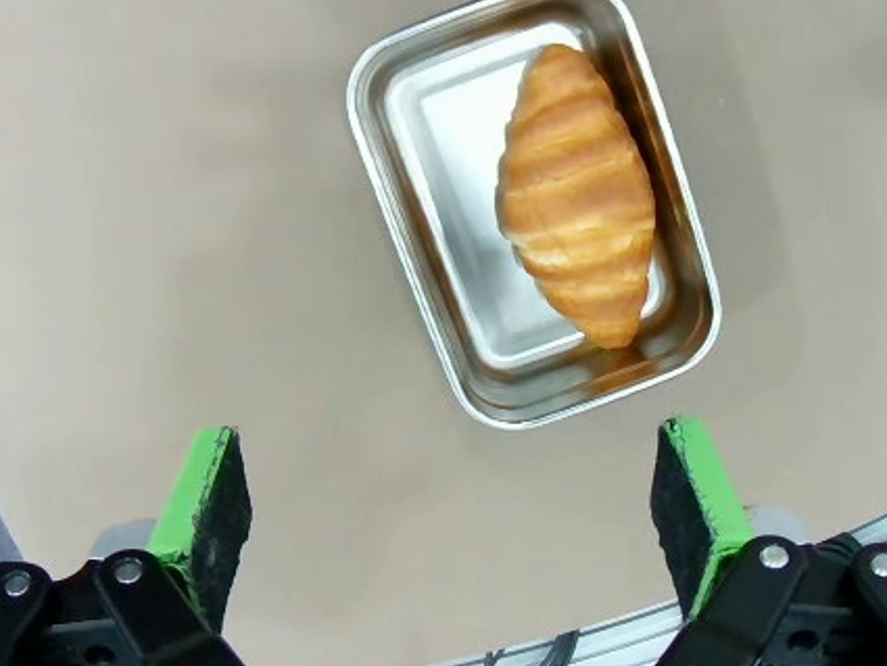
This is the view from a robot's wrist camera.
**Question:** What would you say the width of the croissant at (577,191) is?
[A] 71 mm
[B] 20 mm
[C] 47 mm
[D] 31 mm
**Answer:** A

